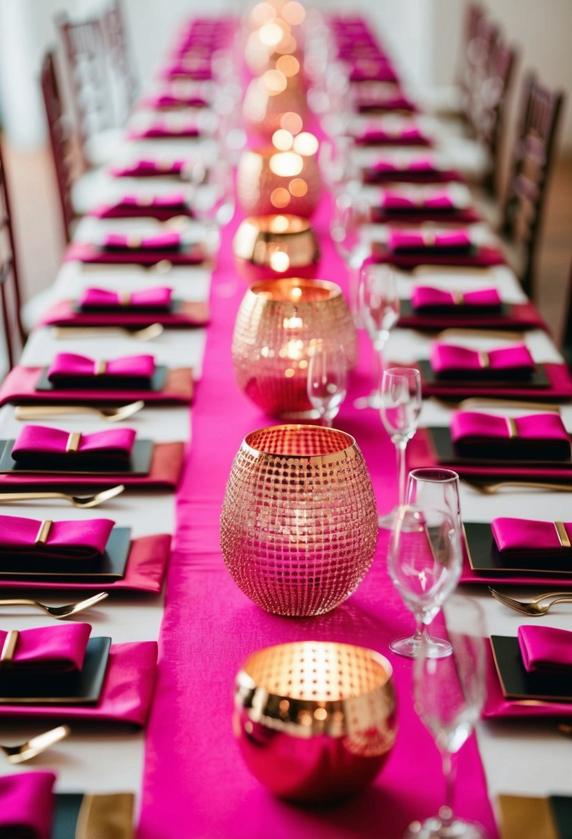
> Estimate the wine glass near 424,570's real width, not how big it looks in the image. (Unit: metres)
0.06 meters
> What's your best estimate of how long the folded napkin near 71,446 is (metres)?
0.14 meters
> Does the width of the dimpled gold votive holder near 298,519 exceed 0.3 meters? Return a boolean.
false
> For the folded napkin near 71,446 and the dimpled gold votive holder near 298,519, whose distance to the camera is larger?
the folded napkin
